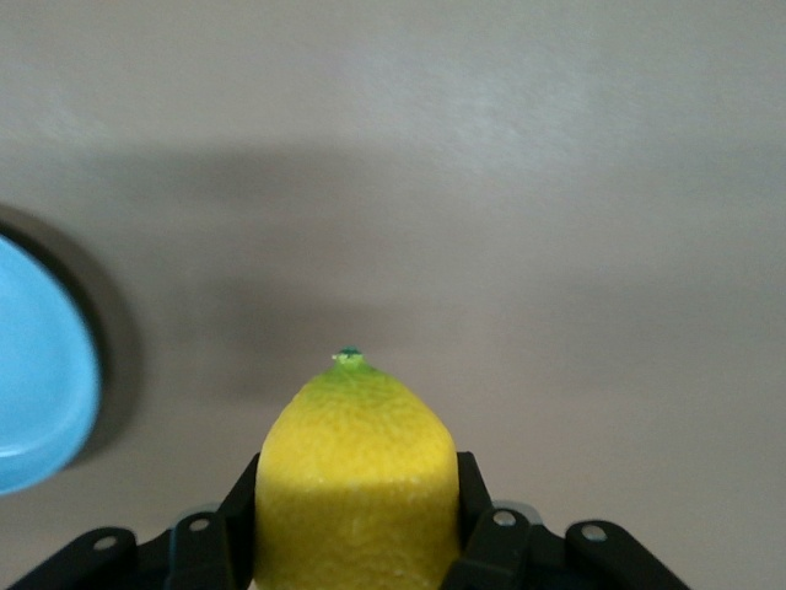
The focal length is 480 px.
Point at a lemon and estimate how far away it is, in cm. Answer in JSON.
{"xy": [359, 472], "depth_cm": 11.1}
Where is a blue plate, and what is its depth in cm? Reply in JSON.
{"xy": [50, 368], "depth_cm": 30.8}
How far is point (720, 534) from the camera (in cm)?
38.2
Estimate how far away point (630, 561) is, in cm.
9.6
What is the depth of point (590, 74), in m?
0.276
